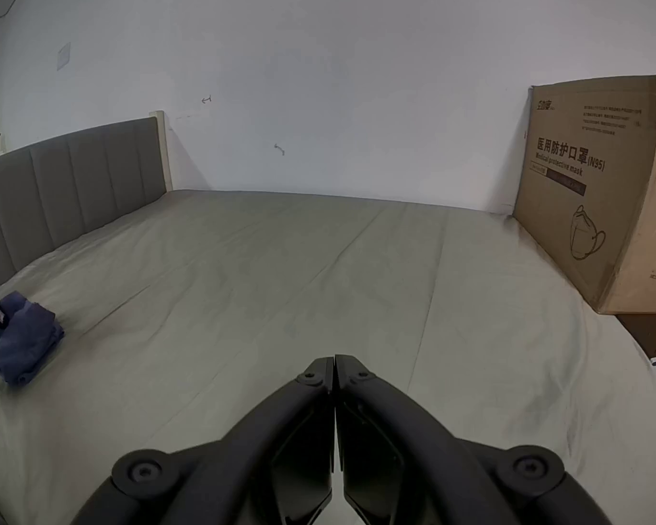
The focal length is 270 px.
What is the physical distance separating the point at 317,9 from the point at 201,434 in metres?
1.167

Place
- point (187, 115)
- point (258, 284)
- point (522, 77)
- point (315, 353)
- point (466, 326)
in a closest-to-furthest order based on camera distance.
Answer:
1. point (315, 353)
2. point (466, 326)
3. point (258, 284)
4. point (522, 77)
5. point (187, 115)

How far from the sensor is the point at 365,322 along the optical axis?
414mm

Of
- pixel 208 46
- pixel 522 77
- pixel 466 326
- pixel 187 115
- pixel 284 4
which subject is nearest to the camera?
pixel 466 326

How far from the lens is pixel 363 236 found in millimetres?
679

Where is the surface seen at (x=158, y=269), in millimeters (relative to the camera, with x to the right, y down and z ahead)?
(-377, 22, 533)

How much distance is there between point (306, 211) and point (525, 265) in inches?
25.32

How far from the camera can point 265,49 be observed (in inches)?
31.19

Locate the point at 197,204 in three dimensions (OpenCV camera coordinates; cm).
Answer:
(-48.8, -20.7, 92.3)

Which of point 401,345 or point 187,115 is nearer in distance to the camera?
point 401,345

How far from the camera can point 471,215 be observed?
84.2cm

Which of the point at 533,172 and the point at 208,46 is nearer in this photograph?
the point at 533,172

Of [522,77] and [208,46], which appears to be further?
[208,46]

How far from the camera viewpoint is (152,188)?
1024mm

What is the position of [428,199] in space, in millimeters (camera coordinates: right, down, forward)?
(374, -232, 947)

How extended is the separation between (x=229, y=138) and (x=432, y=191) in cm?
83.4

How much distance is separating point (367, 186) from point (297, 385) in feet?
3.154

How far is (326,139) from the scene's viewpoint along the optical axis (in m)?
0.925

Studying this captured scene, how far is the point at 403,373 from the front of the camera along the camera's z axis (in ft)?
1.077

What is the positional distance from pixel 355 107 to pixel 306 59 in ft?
0.844

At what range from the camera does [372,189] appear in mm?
978

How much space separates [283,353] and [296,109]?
0.866 meters

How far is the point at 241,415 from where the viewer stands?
274 mm
